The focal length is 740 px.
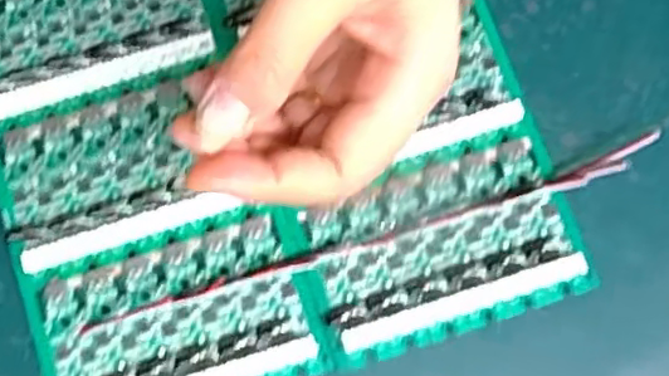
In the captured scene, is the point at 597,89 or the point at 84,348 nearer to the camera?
the point at 84,348

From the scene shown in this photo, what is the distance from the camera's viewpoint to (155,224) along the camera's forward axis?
0.28 metres

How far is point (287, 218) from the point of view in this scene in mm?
293

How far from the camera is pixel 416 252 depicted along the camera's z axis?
0.30 m

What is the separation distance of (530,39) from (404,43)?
0.12 metres

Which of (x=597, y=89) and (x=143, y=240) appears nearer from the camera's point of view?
(x=143, y=240)

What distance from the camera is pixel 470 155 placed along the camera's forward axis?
11.93 inches

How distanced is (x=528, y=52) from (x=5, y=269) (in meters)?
0.23

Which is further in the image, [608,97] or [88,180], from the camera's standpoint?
[608,97]

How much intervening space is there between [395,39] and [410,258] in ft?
0.34

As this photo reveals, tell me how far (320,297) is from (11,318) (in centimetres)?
12.0

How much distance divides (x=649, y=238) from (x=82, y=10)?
0.809 feet

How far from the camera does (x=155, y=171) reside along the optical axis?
0.29 m

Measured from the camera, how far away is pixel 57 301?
276 millimetres

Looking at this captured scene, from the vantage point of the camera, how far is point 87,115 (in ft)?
0.94

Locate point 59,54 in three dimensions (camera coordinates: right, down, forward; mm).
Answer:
(-113, -55, 290)

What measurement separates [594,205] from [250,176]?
160mm

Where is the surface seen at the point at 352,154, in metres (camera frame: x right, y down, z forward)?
(0.005, -0.010, 0.222)

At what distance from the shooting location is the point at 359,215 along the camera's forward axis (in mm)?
295

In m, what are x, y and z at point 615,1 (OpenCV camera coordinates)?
(0.116, -0.078, 0.322)

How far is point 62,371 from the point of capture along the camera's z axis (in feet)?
0.90
